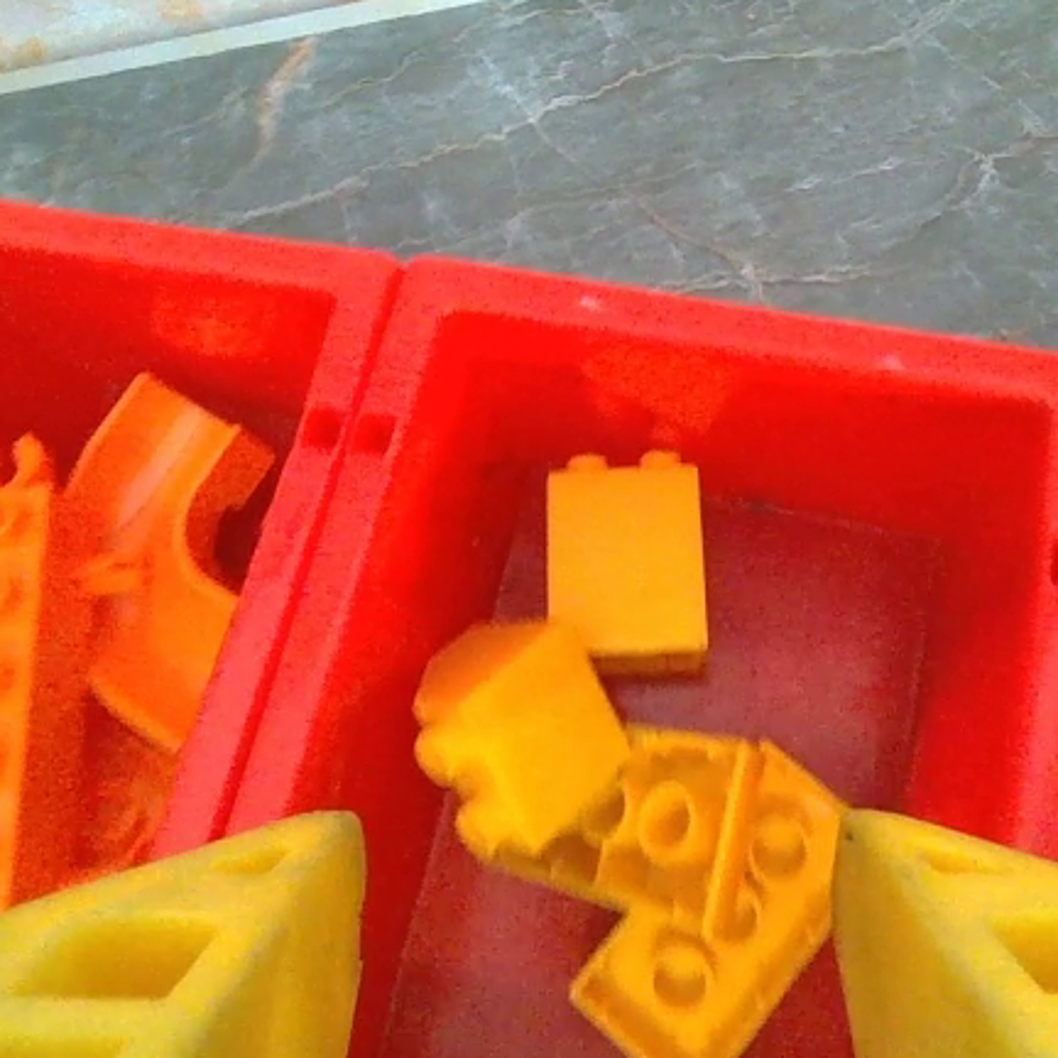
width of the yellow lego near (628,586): 3.1 centimeters
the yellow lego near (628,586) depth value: 19.3 centimeters
